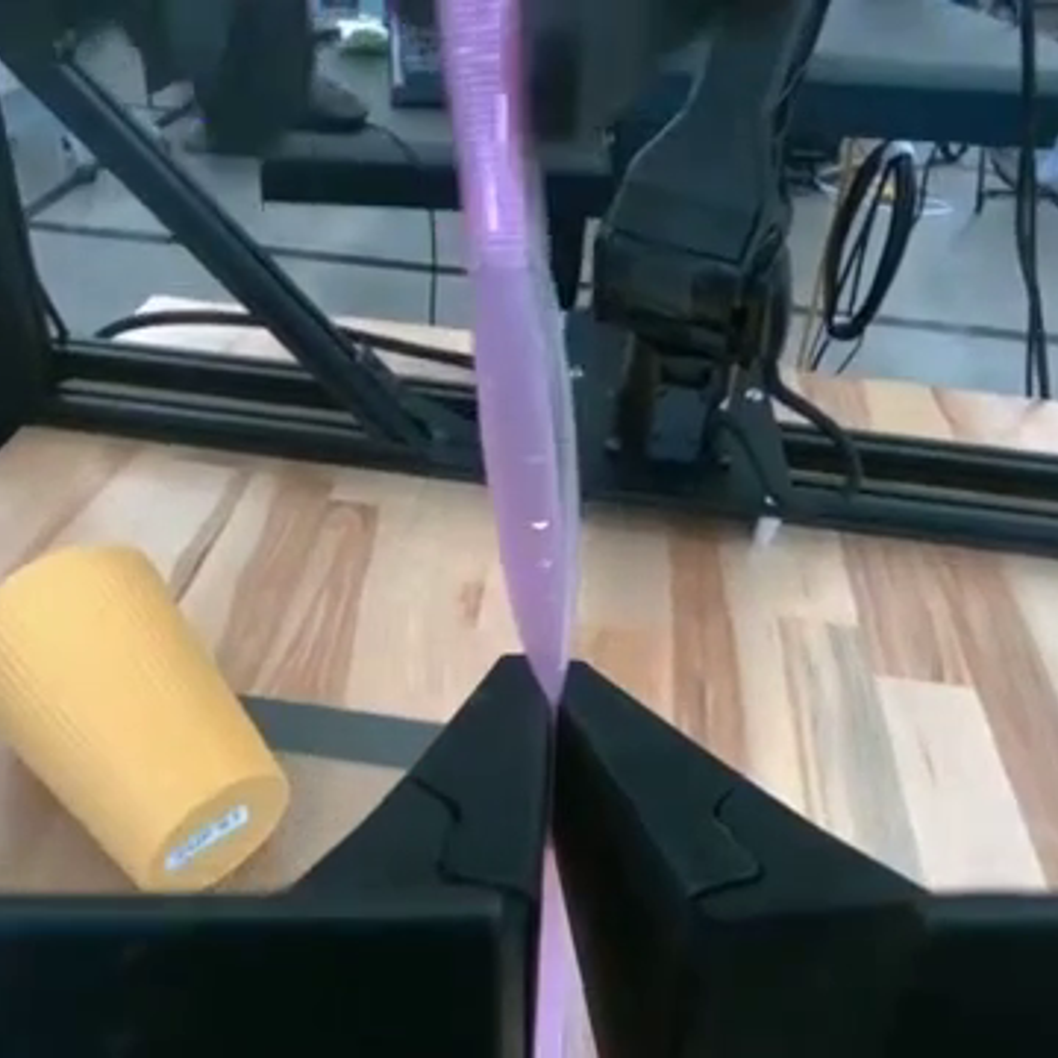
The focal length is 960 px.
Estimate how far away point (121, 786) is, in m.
0.298
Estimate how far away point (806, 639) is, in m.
0.430
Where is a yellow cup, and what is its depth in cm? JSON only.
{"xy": [83, 671], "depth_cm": 30.7}
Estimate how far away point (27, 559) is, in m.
0.452
